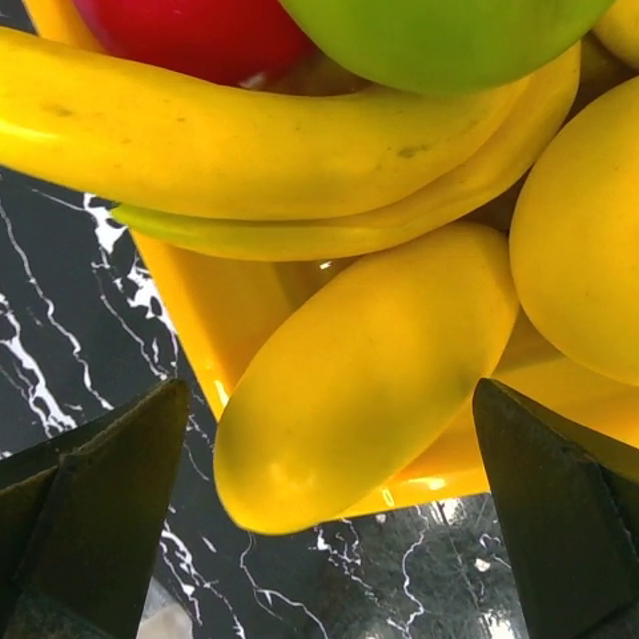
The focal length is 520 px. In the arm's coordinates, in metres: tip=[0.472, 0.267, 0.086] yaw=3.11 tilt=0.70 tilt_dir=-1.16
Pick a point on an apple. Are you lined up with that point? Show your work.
Apple: pixel (216, 40)
Spot straight below the gripper: (329, 393)
Offset right in the picture: about -0.017 m
Offset up in the picture: about 0.088 m
Picture right, in the arm's axes = (cos(yaw), sin(yaw)) = (cos(3.11), sin(3.11)) = (-1.000, 0.032)
Picture up, in the arm's axes = (-sin(yaw), cos(yaw)) = (-0.032, -1.000)
Move = offset right * picture right + offset up * picture up = -0.017 * (-1.000, 0.032) + 0.088 * (-0.032, -1.000) = (0.014, -0.089) m
Target = tip + move = (0.472, 0.267) + (0.014, -0.089) = (0.486, 0.178) m
Length of the move = sqrt(0.014^2 + (-0.089)^2) = 0.090 m
Lined up (within 0.02 m)? 0.090 >= 0.02, so no
